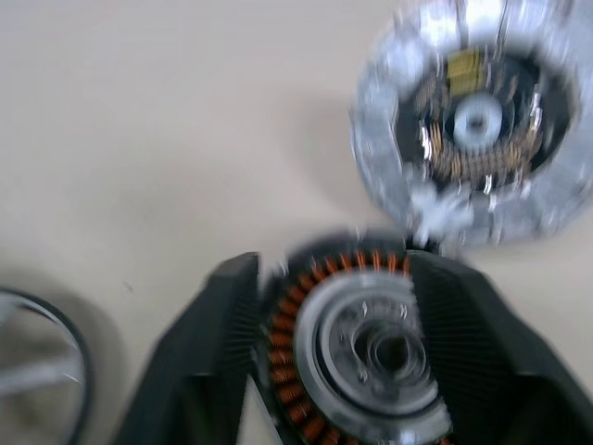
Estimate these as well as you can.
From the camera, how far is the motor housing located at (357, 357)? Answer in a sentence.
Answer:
Measured from the camera, the motor housing located at (357, 357) is 0.120m away.
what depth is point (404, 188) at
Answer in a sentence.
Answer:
Seen from the camera, point (404, 188) lies at a depth of 0.143m.
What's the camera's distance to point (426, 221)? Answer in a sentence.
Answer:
The distance between the lens and point (426, 221) is 0.142m.
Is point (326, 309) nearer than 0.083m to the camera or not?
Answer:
no
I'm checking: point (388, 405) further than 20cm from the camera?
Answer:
no
